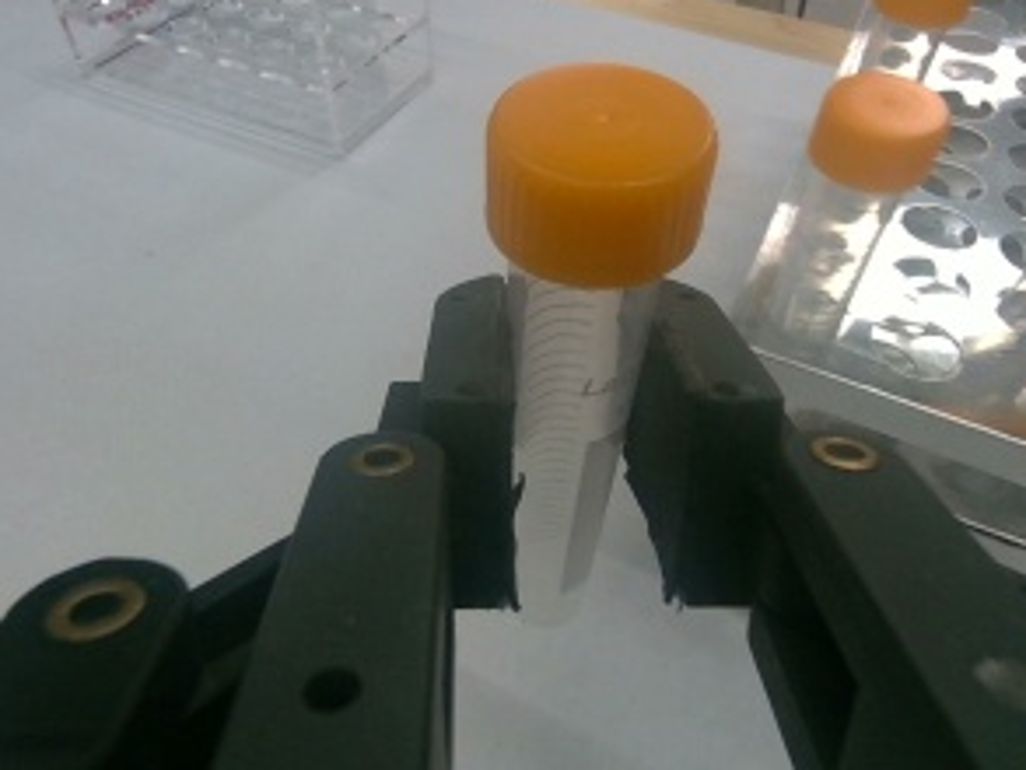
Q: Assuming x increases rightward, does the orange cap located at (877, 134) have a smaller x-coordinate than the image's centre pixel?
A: No.
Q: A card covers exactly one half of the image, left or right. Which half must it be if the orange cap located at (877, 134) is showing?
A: Left.
